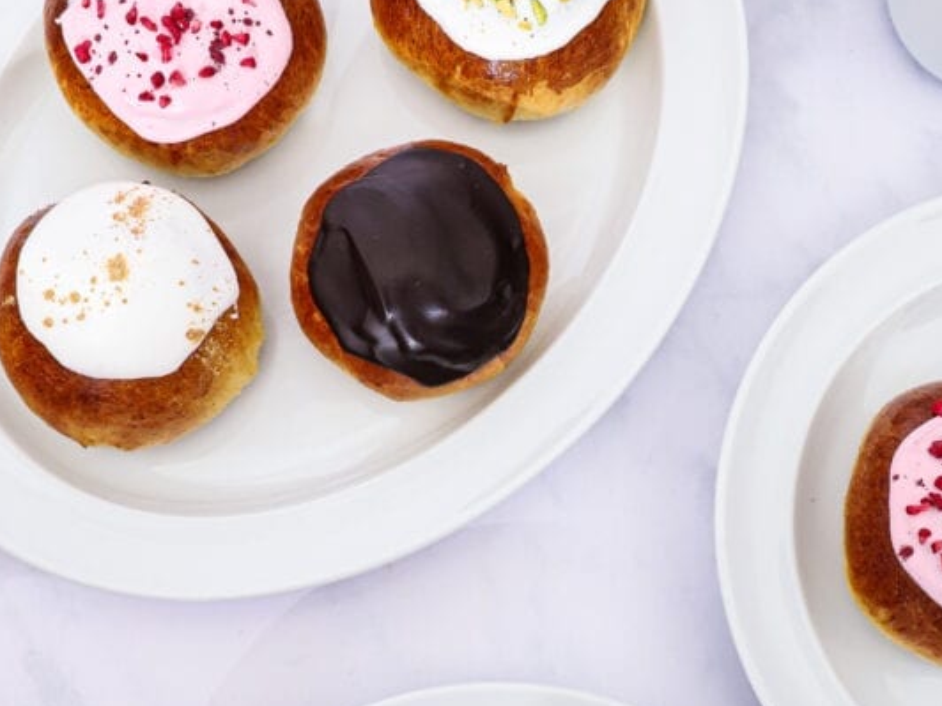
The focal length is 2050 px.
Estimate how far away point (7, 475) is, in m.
0.672
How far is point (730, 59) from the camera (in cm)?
67.0
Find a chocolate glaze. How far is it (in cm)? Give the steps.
Position in the image: (424, 266)
Edges: (397, 151), (447, 381)
Apparent size = sqrt((447 - 397)^2 + (381 - 151)^2) = 235 px
Physical size ≈ 7.4 cm
Distance = focal length * physical size / apparent size = 2050 * 7.4 / 235 = 64.6 cm
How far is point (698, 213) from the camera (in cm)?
66.3
